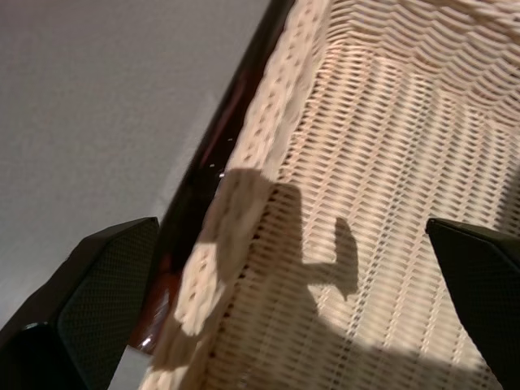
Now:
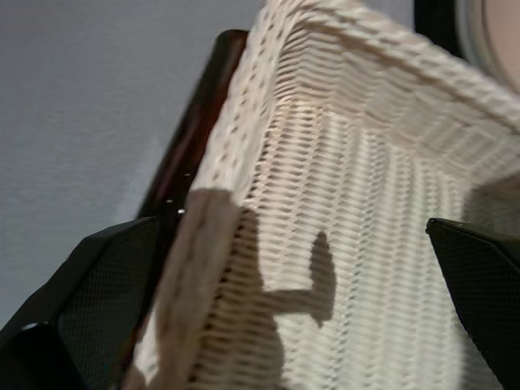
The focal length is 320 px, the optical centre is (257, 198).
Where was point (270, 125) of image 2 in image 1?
[320, 67]
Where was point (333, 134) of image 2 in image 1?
[380, 78]
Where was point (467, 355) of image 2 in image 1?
hidden
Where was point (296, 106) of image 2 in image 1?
[347, 49]
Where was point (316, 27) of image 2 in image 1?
out of view
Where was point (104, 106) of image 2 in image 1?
[165, 64]
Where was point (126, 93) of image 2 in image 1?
[185, 52]
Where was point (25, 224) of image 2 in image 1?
[97, 169]
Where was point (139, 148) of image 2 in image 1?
[195, 104]
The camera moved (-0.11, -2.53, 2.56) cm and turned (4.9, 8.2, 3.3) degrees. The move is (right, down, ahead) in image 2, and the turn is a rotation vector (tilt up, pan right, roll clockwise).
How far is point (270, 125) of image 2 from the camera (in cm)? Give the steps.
In image 1: (320, 67)
Lens distortion: small
Without the rotation = (320, 67) rotated by (-4.9, -8.2, -3.3) degrees = (266, 98)
Disparity in y = 98 - 125 = -27 px
Pixels from centre = 98 - 198 = -100 px
Depth = (focal length * move down - pixels from centre * move ahead) / disparity = (320 * (-2.53) - (-100) * 2.56) / (-27) = (-809.6 - (-256)) / (-27) = -553.6 / (-27) = 20.5 cm
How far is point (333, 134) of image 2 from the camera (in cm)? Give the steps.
In image 1: (380, 78)
Lens distortion: small
Without the rotation = (380, 78) rotated by (-4.9, -8.2, -3.3) degrees = (322, 107)
Disparity in y = 107 - 134 = -27 px
Pixels from centre = 107 - 198 = -91 px
Depth = (focal length * move down - pixels from centre * move ahead) / disparity = (320 * (-2.53) - (-91) * 2.56) / (-27) = (-809.6 - (-232.96)) / (-27) = -576.64 / (-27) = 21.4 cm
